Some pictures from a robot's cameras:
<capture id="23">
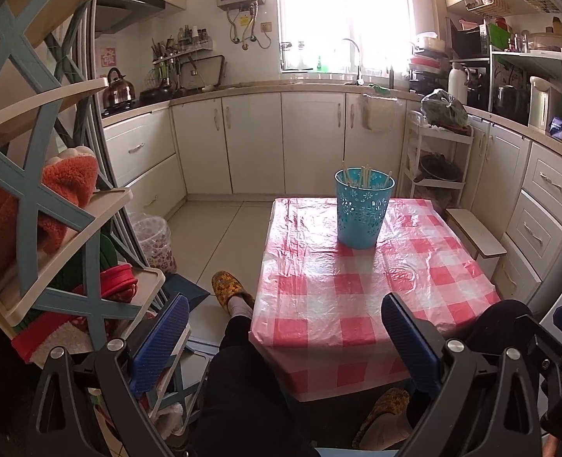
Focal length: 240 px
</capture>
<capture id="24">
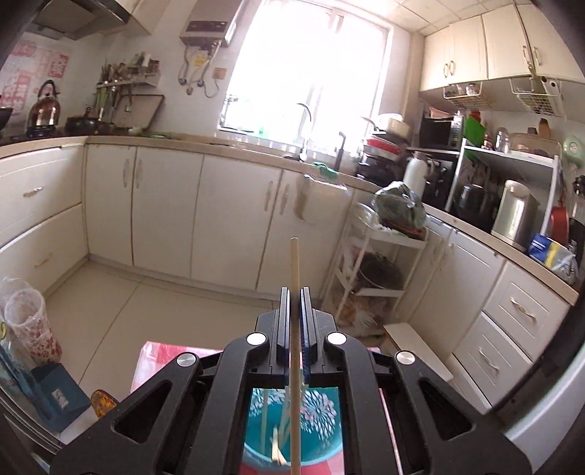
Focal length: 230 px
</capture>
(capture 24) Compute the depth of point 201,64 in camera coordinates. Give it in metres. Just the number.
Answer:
1.124
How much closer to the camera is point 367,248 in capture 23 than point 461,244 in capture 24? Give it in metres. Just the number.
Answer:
0.221
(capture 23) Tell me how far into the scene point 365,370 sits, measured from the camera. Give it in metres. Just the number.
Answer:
0.363
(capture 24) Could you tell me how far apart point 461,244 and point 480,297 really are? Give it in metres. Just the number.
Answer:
0.247
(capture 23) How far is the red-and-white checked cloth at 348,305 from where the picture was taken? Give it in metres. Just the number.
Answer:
0.406
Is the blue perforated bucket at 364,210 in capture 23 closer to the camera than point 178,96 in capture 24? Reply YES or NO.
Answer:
YES
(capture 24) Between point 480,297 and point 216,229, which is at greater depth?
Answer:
point 216,229
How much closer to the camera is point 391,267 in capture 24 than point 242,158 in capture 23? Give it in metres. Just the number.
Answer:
0.364
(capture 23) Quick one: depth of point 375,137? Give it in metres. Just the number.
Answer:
1.272
